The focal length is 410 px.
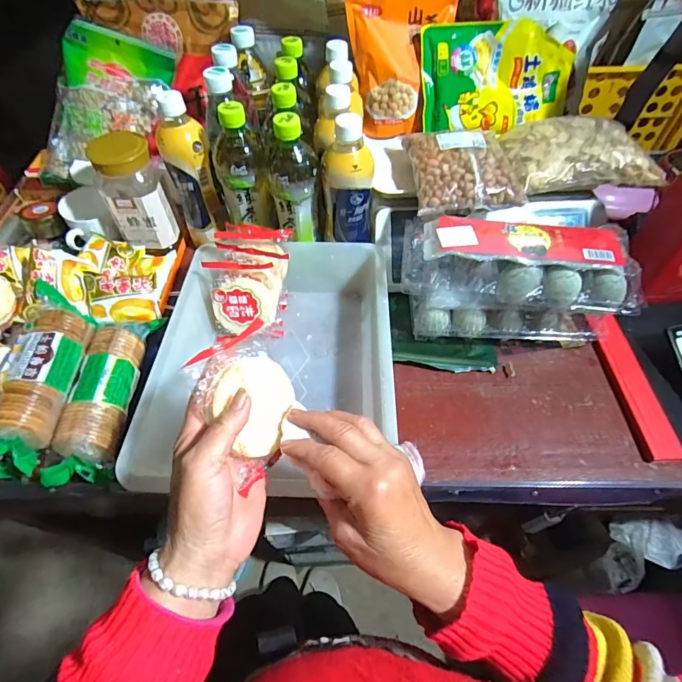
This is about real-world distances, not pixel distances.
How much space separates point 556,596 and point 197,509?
248 mm

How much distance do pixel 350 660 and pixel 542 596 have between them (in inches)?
5.45

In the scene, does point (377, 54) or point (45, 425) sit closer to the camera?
point (45, 425)

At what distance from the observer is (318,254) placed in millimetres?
554

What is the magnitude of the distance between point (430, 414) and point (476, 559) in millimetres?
221

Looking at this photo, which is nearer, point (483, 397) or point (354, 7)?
point (483, 397)

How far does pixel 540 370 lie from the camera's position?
516 millimetres

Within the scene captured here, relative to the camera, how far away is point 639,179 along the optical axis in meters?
0.549

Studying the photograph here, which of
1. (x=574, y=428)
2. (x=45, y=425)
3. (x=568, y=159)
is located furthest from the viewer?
(x=568, y=159)

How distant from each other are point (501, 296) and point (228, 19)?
0.560 metres

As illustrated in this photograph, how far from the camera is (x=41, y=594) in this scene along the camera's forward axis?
1.114 metres

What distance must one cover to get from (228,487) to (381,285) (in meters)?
0.312

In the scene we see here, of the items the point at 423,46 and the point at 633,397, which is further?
the point at 423,46

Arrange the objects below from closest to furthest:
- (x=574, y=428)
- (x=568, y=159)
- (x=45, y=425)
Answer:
(x=45, y=425), (x=574, y=428), (x=568, y=159)

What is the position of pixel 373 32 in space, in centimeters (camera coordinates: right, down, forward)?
(4.6, -43.0, 57.8)

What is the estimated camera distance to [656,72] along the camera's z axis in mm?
614

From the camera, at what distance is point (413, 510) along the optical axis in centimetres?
26.7

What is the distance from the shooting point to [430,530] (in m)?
0.275

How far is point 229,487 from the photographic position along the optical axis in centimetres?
26.7

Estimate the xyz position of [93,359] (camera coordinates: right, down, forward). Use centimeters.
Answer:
(-27.6, 2.1, 46.1)

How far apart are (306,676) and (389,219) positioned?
0.494 meters

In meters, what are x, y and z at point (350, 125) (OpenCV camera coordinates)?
(0.010, -0.238, 0.455)

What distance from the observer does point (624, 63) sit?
743mm
